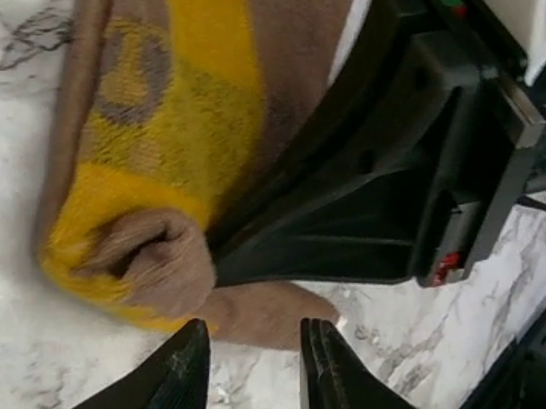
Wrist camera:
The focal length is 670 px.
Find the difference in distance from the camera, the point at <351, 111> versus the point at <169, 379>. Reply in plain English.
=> The point at <351, 111> is more remote from the camera than the point at <169, 379> by 12.2 cm.
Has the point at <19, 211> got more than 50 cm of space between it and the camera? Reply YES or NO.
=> NO
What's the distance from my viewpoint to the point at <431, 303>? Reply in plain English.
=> The camera sees the point at <431, 303> at a depth of 44.3 cm.
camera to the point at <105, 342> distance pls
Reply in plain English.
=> The range from the camera to the point at <105, 342> is 23.8 cm.
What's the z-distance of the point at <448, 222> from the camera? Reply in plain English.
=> The point at <448, 222> appears at a camera distance of 22.3 cm.
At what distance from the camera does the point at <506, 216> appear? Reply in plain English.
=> The distance from the camera to the point at <506, 216> is 22.4 cm.
